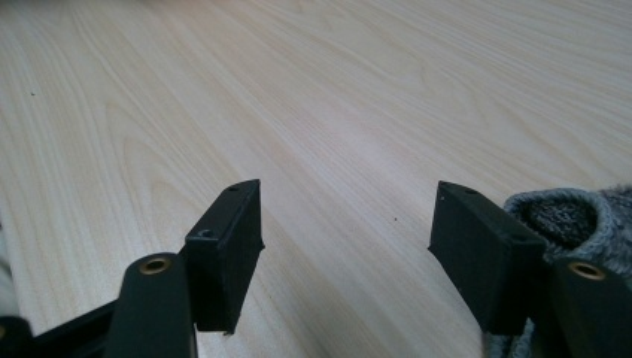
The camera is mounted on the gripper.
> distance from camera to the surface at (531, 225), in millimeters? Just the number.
131
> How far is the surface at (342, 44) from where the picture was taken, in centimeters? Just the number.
24.2
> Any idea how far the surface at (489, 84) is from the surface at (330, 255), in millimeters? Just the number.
156
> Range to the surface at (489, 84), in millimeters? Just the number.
207
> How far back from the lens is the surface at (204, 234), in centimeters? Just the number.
6.8
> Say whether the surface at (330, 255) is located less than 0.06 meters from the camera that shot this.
No.
